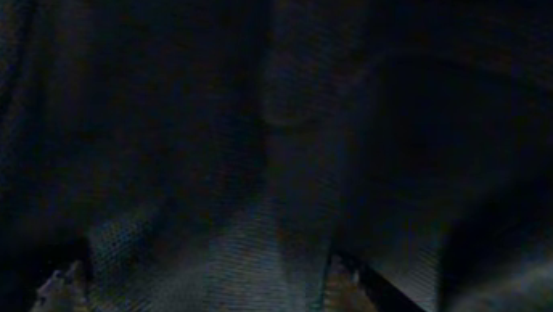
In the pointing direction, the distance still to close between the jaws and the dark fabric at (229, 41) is 13 millimeters.
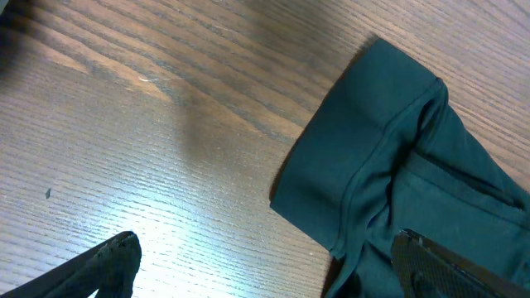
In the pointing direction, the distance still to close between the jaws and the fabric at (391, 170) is 143 millimeters.
